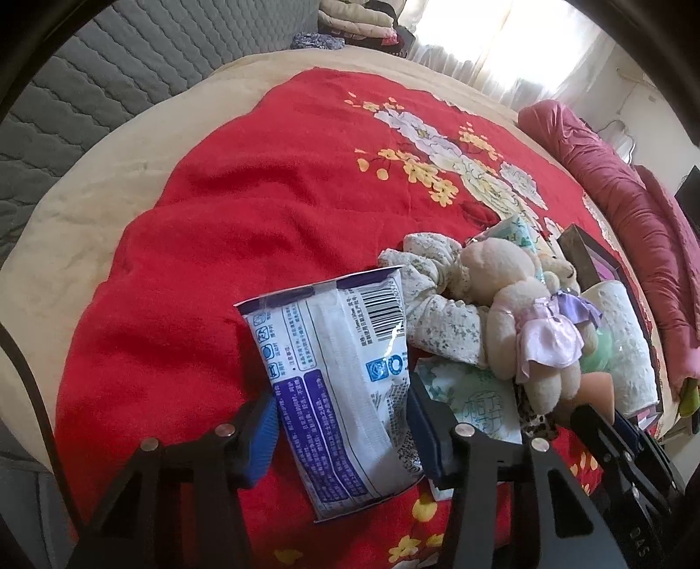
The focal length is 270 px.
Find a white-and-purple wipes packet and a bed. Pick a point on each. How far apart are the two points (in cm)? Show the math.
White-and-purple wipes packet: at (333, 394), depth ≈ 9.6 cm
Bed: at (263, 184), depth ≈ 18.6 cm
Gap across the image ≈ 14.0 cm
Depth gap = 18.6 - 9.6 = 9.0 cm
Distance = √(gap across the image² + depth gap²) = √(14.0² + 9.0²) = 16.6 cm
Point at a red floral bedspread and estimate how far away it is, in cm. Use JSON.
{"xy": [219, 219], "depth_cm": 15.5}
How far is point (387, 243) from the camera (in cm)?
18.2
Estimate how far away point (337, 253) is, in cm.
16.6
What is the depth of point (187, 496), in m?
0.081
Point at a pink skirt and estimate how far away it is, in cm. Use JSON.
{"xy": [525, 324], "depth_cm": 10.6}
